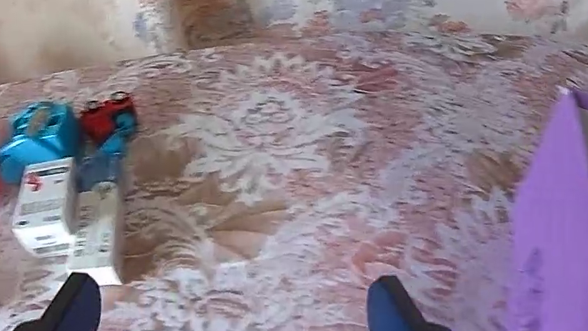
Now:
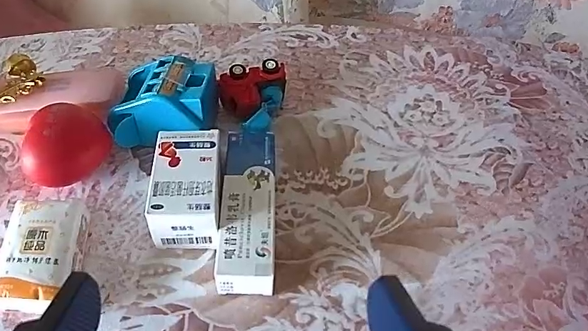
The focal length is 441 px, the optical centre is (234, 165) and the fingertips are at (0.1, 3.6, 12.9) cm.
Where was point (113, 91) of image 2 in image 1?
out of view
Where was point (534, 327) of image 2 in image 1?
[366, 287]
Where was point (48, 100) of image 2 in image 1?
out of view
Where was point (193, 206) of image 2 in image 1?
[47, 218]
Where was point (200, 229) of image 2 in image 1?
[58, 237]
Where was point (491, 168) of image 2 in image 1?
[327, 152]
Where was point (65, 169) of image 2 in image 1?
out of view
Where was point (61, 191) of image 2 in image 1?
out of view
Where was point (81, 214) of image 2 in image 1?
out of view
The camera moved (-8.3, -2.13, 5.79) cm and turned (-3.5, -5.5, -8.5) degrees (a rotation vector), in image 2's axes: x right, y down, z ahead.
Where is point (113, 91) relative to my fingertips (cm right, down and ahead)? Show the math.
Same point in image 1: out of view, so can't triangulate
Depth ≈ 33.7 cm
Right of the camera ≈ -9.6 cm
Down from the camera ≈ -5.9 cm
From the fingertips = (right, down, depth) − fingertips = (-9.6, -5.9, 33.7) − (0.1, 3.6, 12.9) = (-9.7, -9.5, 20.8) cm
Is that point where the fingertips would close? no
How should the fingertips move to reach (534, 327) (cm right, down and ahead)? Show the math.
Same point in image 1: (366, 287)
Lens distortion: too large to triangulate
Depth ≈ 21.3 cm
Right of the camera ≈ 18.6 cm
Down from the camera ≈ 10.0 cm
From the fingertips = (right, down, depth) − fingertips = (18.6, 10.0, 21.3) − (0.1, 3.6, 12.9) = (18.5, 6.4, 8.4) cm
Is that point where the fingertips would close? no
